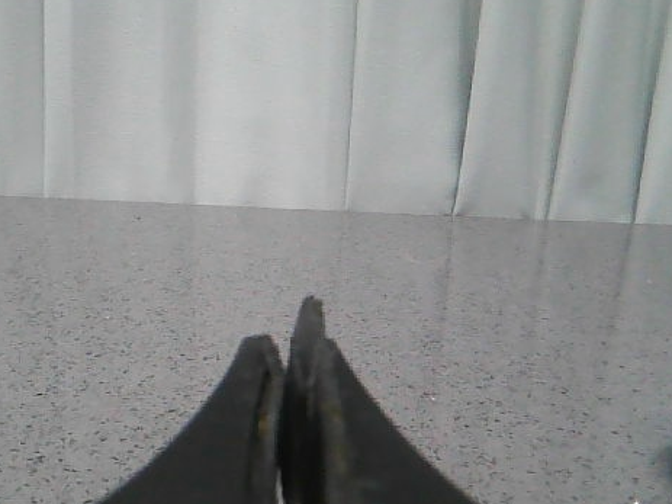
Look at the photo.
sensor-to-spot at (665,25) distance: 76 cm.
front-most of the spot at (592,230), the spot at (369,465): The spot at (369,465).
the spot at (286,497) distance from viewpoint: 11 cm.
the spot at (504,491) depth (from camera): 30 cm.
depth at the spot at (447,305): 51 cm.
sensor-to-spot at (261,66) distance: 72 cm.
